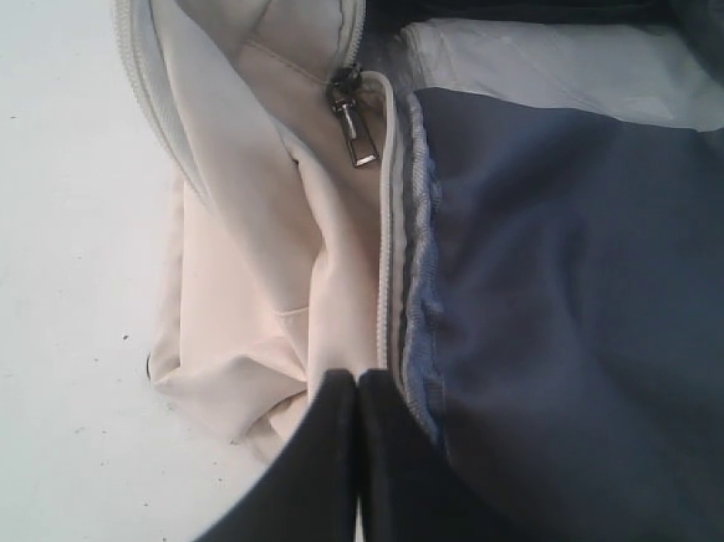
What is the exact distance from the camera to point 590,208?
24.6 centimetres

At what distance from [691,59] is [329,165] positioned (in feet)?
0.981

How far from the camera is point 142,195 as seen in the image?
1.181ft

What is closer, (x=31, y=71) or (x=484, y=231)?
(x=484, y=231)

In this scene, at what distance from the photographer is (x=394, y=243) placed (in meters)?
0.163

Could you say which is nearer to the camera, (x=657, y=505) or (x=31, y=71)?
(x=657, y=505)

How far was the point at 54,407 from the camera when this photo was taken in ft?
0.855

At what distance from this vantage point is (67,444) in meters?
0.249

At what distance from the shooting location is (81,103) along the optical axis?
427 millimetres

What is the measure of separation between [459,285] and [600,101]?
0.808 ft

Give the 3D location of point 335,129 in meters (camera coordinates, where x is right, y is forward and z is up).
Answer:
(-0.011, 0.244, 0.057)

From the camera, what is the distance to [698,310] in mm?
224

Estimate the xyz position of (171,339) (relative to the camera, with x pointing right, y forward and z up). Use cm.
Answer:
(-8.4, 27.1, -3.0)

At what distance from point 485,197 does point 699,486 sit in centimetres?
11.2

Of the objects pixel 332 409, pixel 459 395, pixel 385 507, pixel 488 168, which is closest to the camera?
pixel 385 507

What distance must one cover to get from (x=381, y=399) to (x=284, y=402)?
0.133 metres

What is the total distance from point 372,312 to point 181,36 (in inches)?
4.12

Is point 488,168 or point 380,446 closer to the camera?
point 380,446

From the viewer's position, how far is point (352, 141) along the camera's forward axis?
245mm

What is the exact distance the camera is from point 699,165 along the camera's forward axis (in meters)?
0.281

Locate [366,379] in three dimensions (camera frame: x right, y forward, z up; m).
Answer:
(0.001, 0.110, -0.019)

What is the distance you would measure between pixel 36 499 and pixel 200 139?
0.505 feet

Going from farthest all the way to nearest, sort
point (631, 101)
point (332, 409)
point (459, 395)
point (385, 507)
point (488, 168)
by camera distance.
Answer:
point (631, 101), point (488, 168), point (459, 395), point (332, 409), point (385, 507)
